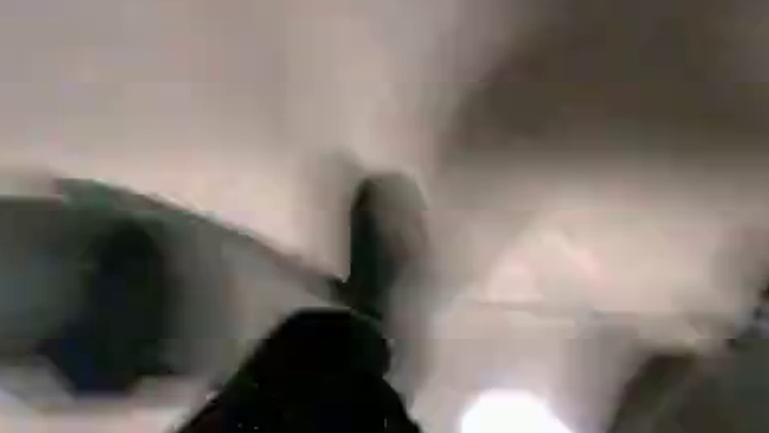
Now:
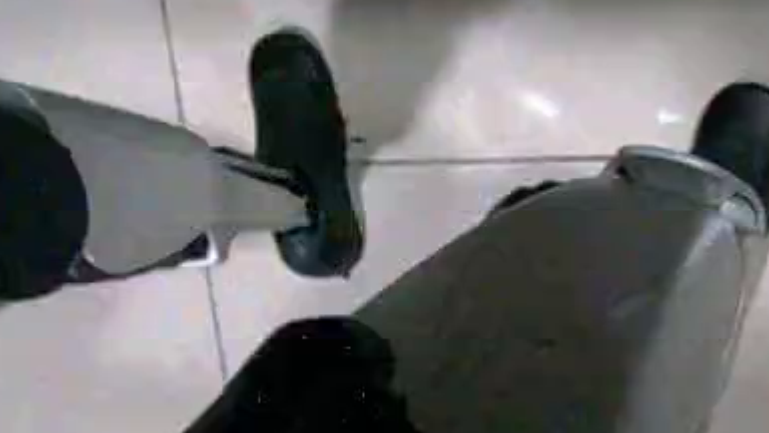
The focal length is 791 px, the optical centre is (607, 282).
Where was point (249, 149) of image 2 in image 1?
[335, 276]
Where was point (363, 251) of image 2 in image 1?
[431, 379]
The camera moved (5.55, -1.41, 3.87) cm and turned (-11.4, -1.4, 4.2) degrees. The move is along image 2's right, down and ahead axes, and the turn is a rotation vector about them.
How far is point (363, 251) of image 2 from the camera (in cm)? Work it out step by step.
Match in image 1: (431, 379)
Lens distortion: small
Corrected for the turn = (431, 379) rotated by (11.4, 1.4, -4.2) degrees = (454, 233)
Parallax in x = 454 − 363 = 91 px
Pixels from centre = 454 − 607 = -153 px
Depth = (focal length × move right − pixels from centre × move ahead) ÷ parallax = (791 × 5.55 − (-153) × 3.87) ÷ 91 = (4390.05 − (-592.11)) ÷ 91 = 4982.16 ÷ 91 = 54.7 cm
